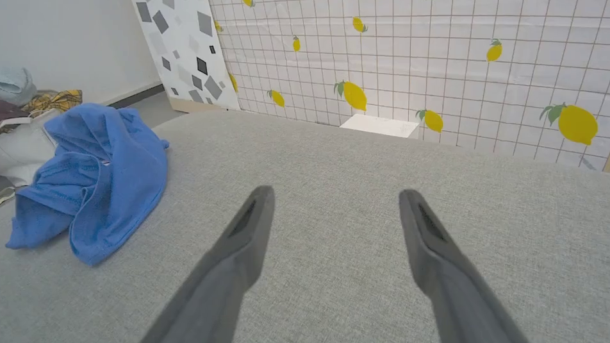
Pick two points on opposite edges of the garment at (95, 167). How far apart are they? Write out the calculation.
Real span ≈ 15.8 cm
Endpoints: (76, 256), (109, 107)
Span in pixels = √((109 - 76)² + (256 - 107)²) = 153 px
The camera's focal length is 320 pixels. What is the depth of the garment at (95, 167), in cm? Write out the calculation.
Distance from the camera = focal length × real span / span in pixels = 320 × 15.8 / 153 = 33.0 cm
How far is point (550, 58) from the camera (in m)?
0.687
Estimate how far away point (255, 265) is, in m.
0.091
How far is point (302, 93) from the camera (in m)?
1.138
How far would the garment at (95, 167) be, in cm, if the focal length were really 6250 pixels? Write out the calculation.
Distance from the camera = focal length × real span / span in pixels = 6250 × 15.8 / 153 = 645.4 cm
